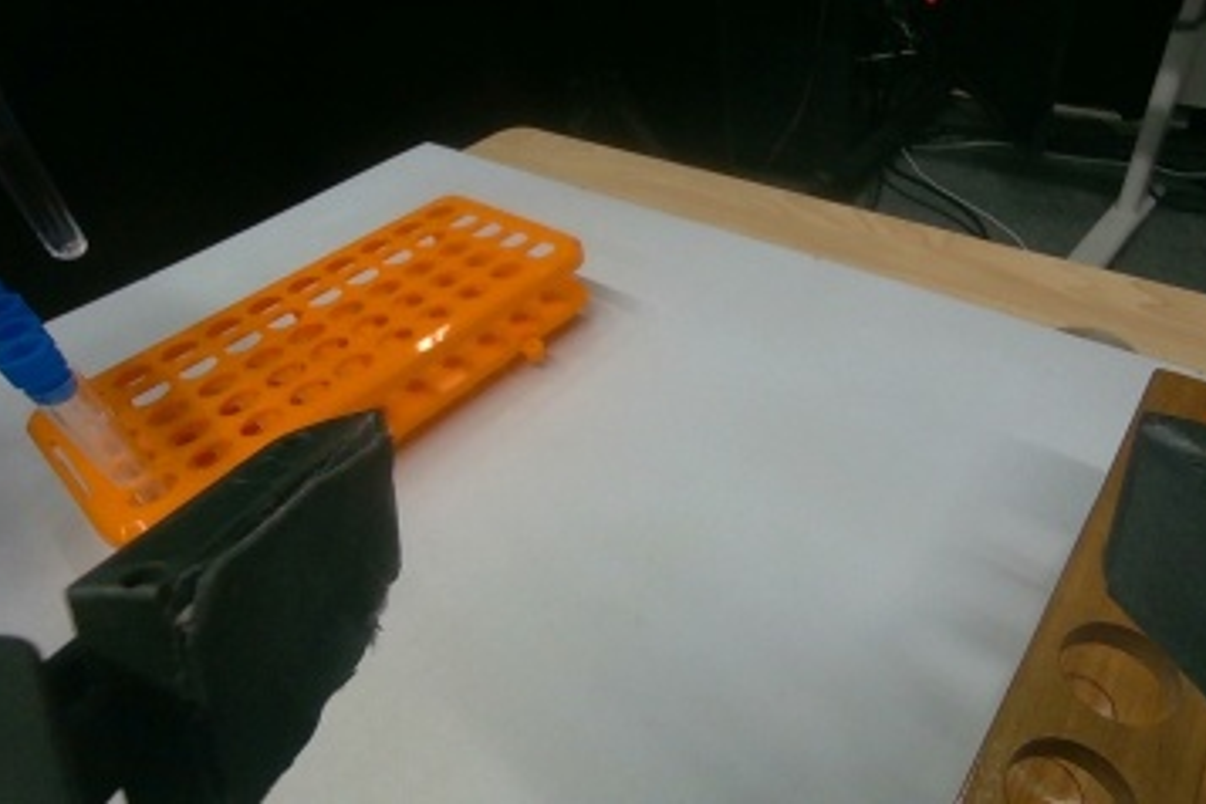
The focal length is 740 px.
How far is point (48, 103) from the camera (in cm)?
84.6
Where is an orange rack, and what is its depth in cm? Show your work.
Position in the image: (383, 329)
Opposite edges: (74, 498), (573, 240)
Span in pixels = √((573 − 74)² + (498 − 240)²) = 562 px
True span ≈ 24.2 cm
Distance from the camera = focal length × true span / span in pixels = 740 × 24.2 / 562 = 31.9 cm
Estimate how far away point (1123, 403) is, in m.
0.321
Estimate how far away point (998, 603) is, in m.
0.258
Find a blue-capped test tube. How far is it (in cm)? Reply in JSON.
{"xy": [25, 356], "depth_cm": 23.7}
